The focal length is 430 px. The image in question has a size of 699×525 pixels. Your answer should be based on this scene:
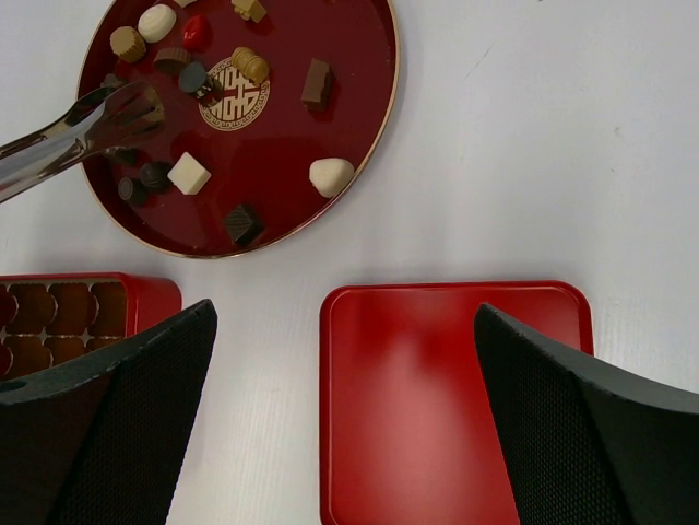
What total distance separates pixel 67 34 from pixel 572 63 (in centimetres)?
48.4

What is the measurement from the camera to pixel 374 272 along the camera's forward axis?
32.5 cm

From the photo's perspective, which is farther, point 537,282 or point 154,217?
point 154,217

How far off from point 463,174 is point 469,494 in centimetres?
22.4

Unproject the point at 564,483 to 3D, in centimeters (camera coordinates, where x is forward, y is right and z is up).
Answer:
(8.8, 4.4, -4.6)

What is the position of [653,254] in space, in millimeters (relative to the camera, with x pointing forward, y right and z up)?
(278, 199, 5)

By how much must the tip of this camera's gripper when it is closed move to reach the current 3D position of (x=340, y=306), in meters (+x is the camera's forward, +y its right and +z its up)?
(0.176, -0.005, -0.016)

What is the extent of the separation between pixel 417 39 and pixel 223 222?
213 millimetres

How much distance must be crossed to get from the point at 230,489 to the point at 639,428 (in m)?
0.339

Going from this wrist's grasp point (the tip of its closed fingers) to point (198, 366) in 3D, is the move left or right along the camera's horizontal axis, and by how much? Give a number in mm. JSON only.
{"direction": "left", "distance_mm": 45}

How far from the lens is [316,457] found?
31.9 cm

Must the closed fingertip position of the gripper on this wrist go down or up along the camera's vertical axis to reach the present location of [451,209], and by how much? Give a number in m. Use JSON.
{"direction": "up", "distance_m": 0.057}

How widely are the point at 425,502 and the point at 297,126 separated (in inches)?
11.80

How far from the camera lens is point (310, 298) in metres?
0.335

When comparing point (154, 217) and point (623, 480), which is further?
point (154, 217)

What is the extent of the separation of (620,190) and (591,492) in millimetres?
267

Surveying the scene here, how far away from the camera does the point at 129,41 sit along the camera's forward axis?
388 millimetres

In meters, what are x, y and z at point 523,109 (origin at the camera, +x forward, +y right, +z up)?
(0.310, 0.126, 0.111)

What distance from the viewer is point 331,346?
1.062ft

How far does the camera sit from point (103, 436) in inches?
3.29

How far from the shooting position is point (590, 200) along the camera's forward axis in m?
0.292

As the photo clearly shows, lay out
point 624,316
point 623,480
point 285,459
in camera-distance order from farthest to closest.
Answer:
point 285,459 > point 624,316 > point 623,480

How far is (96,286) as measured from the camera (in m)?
0.332

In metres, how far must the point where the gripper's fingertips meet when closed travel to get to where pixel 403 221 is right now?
0.186

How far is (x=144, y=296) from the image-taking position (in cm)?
32.5

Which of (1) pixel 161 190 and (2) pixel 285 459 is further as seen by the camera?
(1) pixel 161 190

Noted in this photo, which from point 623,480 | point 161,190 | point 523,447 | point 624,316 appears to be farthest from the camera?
point 161,190
